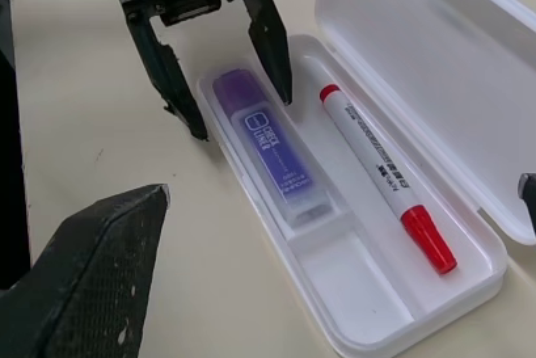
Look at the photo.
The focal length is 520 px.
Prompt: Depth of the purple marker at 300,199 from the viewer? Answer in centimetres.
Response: about 25.7 centimetres

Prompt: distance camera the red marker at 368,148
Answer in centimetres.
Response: about 27.4 centimetres

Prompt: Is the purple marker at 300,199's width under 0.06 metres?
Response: yes

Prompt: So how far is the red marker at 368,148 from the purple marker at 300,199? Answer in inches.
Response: about 1.9 inches

